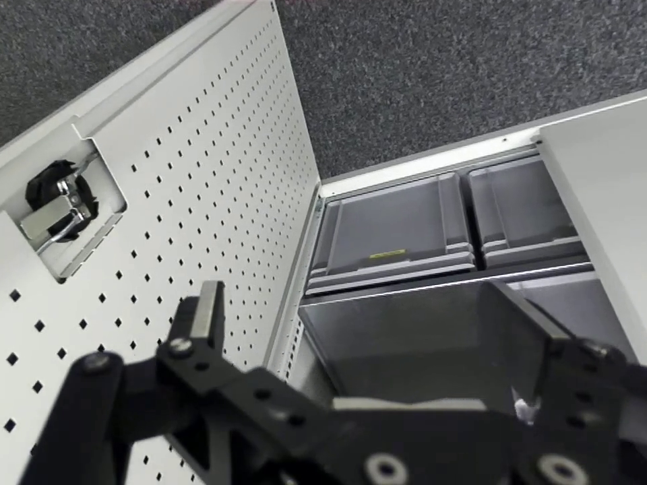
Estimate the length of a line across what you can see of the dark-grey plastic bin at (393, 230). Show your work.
Actual size ≈ 38.9 cm
Edge pixels: (318, 243), (465, 220)
Size in the image = √((465 - 318)² + (243 - 220)²) = 149 px
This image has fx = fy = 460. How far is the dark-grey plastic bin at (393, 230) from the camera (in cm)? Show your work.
Depth = focal length × actual size / size in the image = 460 × 38.9 / 149 = 120.1 cm
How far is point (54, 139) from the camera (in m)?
0.468
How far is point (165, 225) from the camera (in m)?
0.626
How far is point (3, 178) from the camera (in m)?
0.409
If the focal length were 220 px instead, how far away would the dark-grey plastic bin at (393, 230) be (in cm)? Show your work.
Depth = focal length × actual size / size in the image = 220 × 38.9 / 149 = 57.4 cm
